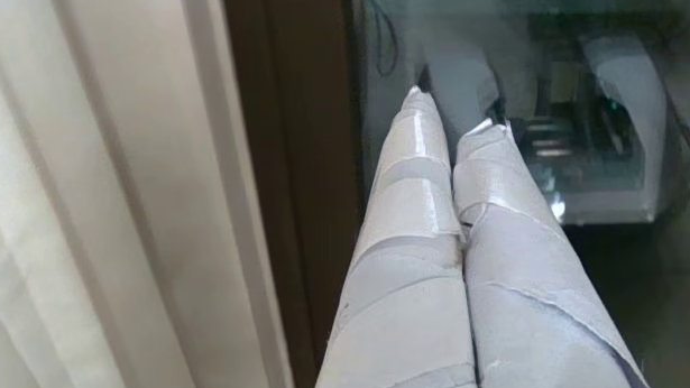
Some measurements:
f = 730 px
Do you think the surface at (180, 12) or the surface at (314, 100) is closer to the camera? The surface at (180, 12)
Do you think the surface at (158, 251) or the surface at (320, 232) is closer to the camera? The surface at (158, 251)
Do you think the surface at (290, 214) or the surface at (164, 203) is closer to the camera? The surface at (164, 203)
Please compute the straight-line distance between the surface at (290, 214) and the surface at (164, 203). No need to be exact. Around 156 millimeters
what's the real distance the surface at (180, 12) to the surface at (314, 100)
No need to be exact. Around 178 millimeters
Say the depth of the surface at (237, 139). No need to be exact. Around 626 millimeters
Give me the direct distance from the surface at (237, 139) to the surface at (158, 251). No need to be exact. Around 115 millimeters
